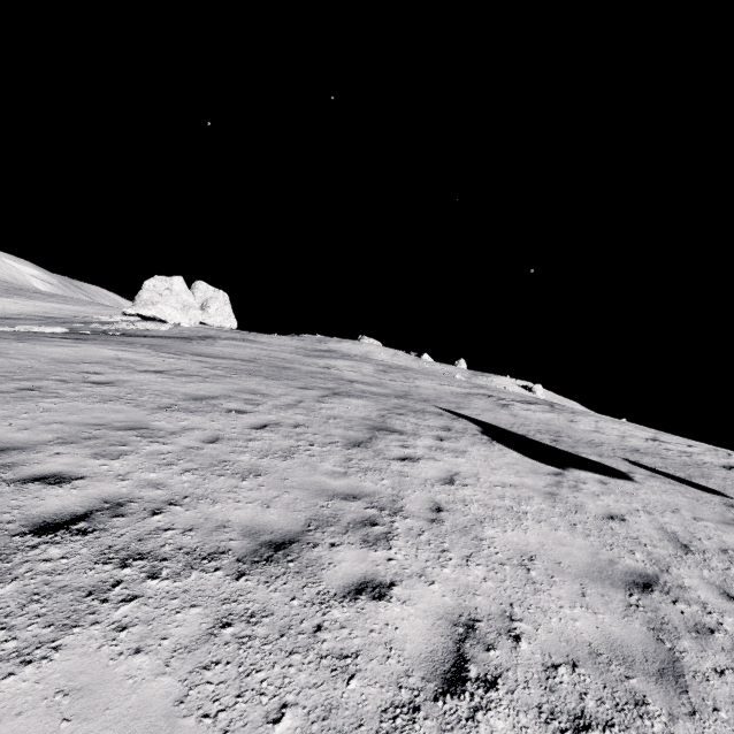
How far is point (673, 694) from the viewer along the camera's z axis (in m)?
3.34

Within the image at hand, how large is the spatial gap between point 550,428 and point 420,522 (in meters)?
12.5

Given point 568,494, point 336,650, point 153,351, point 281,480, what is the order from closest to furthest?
point 336,650
point 281,480
point 568,494
point 153,351

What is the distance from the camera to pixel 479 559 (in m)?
4.77

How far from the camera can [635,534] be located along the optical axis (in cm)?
656

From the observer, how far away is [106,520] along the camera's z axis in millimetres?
4045

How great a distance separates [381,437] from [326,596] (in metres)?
5.49

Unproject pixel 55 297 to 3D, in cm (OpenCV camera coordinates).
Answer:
(-4255, -935, 5038)

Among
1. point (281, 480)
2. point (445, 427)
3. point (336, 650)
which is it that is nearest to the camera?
point (336, 650)

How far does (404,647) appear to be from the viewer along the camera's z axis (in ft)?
10.6

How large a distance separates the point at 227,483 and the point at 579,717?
4562 mm

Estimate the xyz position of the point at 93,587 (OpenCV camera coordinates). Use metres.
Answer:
(-2.37, 1.92, 3.19)

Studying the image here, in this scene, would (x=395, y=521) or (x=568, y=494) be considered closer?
(x=395, y=521)

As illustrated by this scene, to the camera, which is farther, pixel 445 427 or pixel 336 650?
pixel 445 427

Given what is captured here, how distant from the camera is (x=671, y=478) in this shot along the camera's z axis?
11223mm

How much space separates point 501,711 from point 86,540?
13.3 feet

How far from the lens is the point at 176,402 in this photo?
8412 mm

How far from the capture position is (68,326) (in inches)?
1106

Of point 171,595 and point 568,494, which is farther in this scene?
point 568,494

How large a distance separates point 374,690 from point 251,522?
7.70 feet

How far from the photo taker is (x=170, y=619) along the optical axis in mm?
3036

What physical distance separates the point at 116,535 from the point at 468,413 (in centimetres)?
1352

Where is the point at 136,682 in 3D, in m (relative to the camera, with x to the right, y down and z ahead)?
(-1.58, 2.17, 2.52)
